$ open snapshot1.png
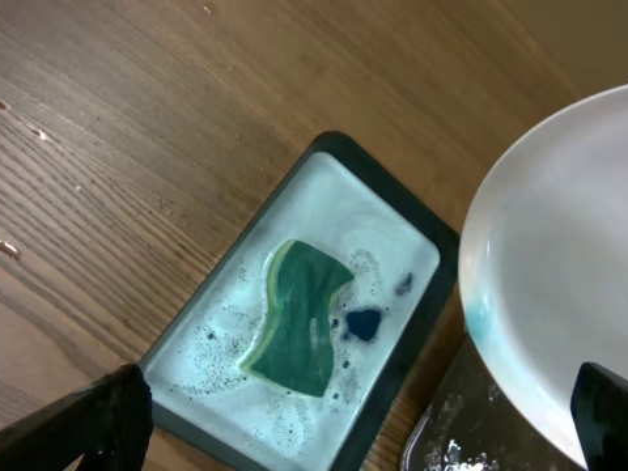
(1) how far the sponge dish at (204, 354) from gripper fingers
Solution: 271 millimetres
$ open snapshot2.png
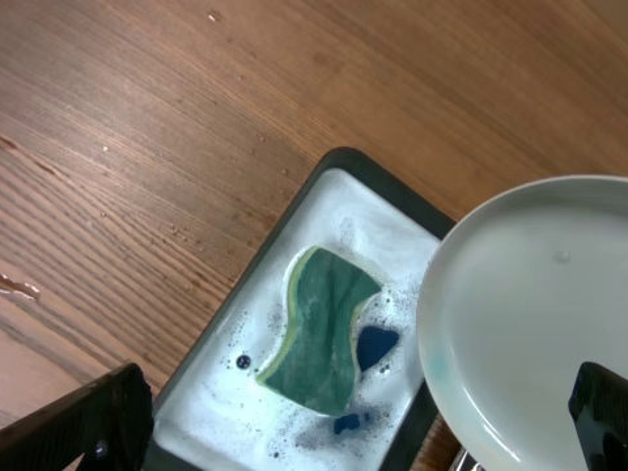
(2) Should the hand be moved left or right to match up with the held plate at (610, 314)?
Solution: Right
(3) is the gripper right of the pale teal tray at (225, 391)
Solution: Yes
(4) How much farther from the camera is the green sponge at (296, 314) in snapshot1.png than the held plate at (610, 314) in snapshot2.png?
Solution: 149 millimetres
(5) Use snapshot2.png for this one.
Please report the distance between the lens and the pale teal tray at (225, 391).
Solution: 317 millimetres
